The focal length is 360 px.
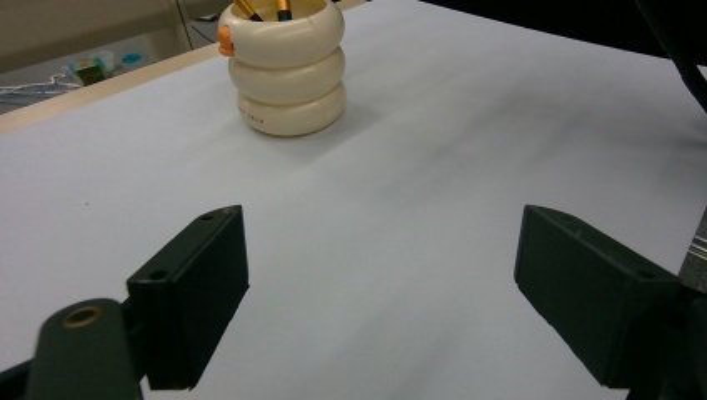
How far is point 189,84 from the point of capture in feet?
1.34

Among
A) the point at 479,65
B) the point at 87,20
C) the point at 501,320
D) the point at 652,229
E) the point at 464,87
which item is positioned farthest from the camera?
the point at 87,20

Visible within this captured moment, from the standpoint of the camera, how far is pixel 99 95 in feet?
1.43

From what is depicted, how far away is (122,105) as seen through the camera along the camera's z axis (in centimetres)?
37.8

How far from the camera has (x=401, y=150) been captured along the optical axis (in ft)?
1.04

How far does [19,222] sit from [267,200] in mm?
179

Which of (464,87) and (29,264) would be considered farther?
(464,87)

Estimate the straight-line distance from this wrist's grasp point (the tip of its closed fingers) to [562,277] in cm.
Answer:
5.0

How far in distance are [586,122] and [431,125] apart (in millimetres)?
149

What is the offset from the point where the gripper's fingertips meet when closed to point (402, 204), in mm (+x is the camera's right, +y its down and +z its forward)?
(27, -5, 157)

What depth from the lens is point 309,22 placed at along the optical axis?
26.8cm

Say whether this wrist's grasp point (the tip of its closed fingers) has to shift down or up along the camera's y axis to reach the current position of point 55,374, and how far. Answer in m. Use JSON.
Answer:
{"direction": "down", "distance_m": 0.016}

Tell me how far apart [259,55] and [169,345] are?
0.816 ft

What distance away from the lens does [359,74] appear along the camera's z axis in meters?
0.42

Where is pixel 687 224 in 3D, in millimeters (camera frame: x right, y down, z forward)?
(236, 17, 254)

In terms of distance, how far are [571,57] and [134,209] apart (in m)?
0.50

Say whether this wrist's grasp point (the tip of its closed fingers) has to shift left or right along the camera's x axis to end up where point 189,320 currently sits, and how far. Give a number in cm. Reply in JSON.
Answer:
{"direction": "left", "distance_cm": 4.1}

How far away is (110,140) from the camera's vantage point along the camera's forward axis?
1.093 feet

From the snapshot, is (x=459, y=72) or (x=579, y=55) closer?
(x=459, y=72)

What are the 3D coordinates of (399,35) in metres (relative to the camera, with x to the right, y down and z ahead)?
(0.063, -0.229, 0.502)

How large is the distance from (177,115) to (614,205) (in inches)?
15.48

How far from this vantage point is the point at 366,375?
0.605ft

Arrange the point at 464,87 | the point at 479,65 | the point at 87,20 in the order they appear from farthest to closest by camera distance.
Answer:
the point at 87,20, the point at 479,65, the point at 464,87

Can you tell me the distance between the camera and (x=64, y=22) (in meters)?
1.23

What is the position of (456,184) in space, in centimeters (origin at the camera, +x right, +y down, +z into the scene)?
(8.0, -1.3, 28.5)

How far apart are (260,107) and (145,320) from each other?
0.27m

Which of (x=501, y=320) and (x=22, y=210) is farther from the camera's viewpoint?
(x=22, y=210)
